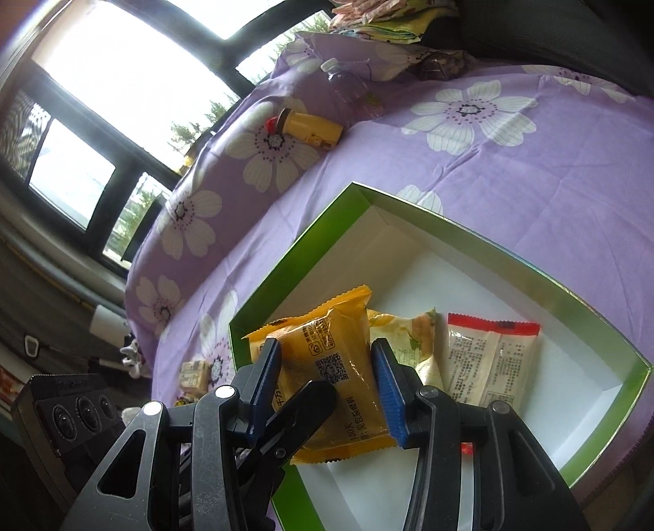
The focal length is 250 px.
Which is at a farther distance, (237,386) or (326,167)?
(326,167)

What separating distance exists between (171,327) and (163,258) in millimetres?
193

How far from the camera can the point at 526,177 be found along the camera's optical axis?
17.8 cm

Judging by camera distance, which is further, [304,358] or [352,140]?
[352,140]

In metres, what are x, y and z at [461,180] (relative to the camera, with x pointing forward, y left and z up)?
(0.233, -0.150, 0.109)

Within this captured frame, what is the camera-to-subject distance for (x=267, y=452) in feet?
0.252

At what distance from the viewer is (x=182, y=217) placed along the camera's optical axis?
1.834ft

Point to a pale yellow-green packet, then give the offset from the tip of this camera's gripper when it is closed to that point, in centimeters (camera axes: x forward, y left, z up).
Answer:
[413,339], offset (3.1, -5.9, -0.4)

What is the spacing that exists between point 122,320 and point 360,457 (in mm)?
1343

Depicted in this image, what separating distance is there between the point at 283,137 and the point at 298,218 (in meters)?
0.253

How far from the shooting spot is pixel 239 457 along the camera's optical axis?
73 mm

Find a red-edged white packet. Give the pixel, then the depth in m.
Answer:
(490, 358), 0.131 m

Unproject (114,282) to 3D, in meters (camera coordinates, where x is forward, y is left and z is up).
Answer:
(1.080, 1.214, -0.012)

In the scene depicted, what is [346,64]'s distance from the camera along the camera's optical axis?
14.98 inches

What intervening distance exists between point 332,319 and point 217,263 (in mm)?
546

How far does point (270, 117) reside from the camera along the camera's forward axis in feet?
1.603

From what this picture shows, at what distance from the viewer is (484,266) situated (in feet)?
0.456

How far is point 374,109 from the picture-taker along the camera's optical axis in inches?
17.12
